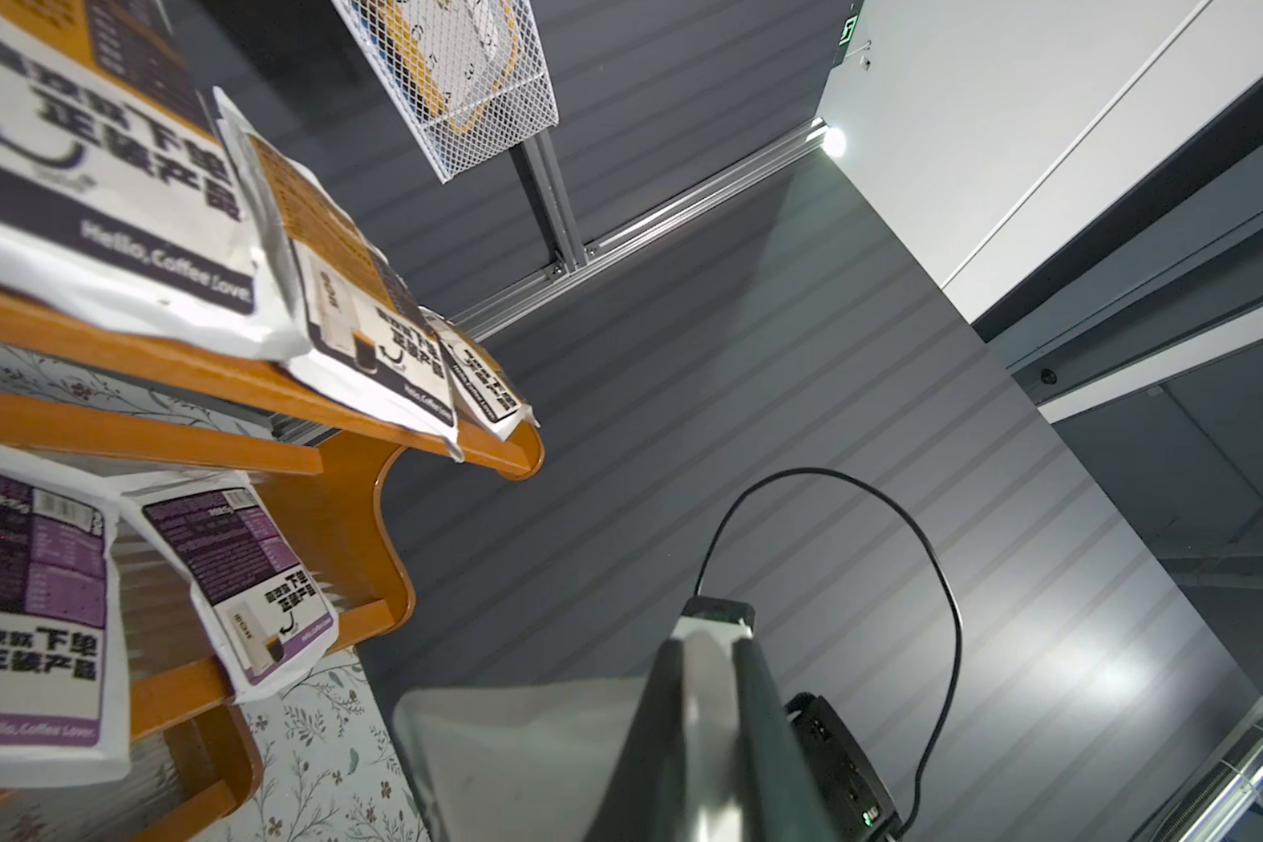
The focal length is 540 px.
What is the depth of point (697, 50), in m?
0.619
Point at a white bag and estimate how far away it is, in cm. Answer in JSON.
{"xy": [261, 606], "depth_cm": 27.6}
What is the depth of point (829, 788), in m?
0.246
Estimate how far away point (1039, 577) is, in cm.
74.3
